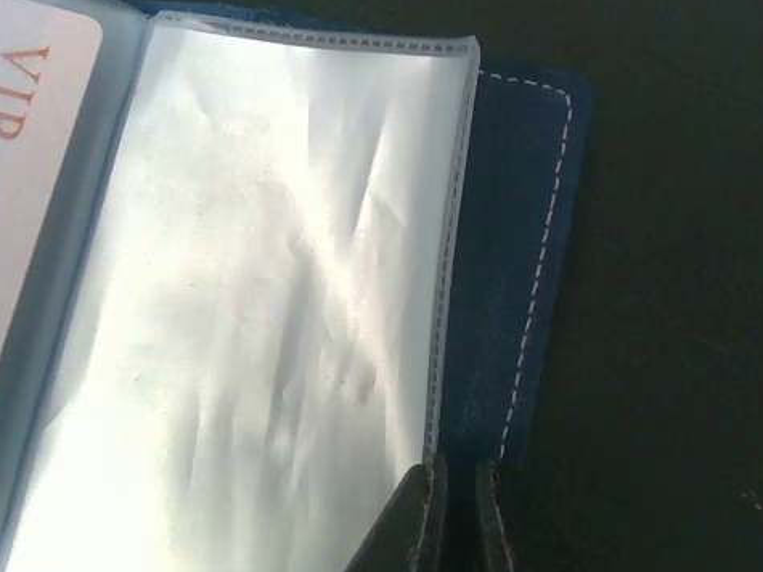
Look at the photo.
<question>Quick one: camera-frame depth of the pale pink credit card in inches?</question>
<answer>The z-distance from the camera to the pale pink credit card is 3.9 inches.</answer>
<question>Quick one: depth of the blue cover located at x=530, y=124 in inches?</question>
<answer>The z-distance from the camera to the blue cover is 4.3 inches.</answer>
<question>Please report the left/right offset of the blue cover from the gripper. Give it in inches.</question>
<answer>The left-right offset of the blue cover with respect to the end effector is 0.5 inches to the right.</answer>
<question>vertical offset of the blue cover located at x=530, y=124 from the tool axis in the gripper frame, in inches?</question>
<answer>In the gripper's own frame, the vertical correction needed to align with the blue cover located at x=530, y=124 is 1.9 inches up.</answer>
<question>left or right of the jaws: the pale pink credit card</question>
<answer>Relative to the end effector, the pale pink credit card falls on the left.</answer>
